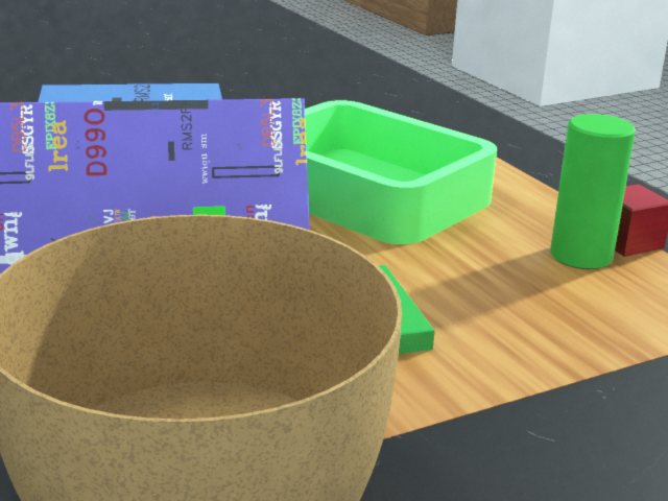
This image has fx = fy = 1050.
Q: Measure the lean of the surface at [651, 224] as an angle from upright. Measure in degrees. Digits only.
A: 0
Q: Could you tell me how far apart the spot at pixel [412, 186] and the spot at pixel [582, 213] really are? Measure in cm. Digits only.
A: 8.3
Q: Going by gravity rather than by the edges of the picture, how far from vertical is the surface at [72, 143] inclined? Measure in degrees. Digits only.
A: 27
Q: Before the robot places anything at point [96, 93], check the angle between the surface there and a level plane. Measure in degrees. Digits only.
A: 0
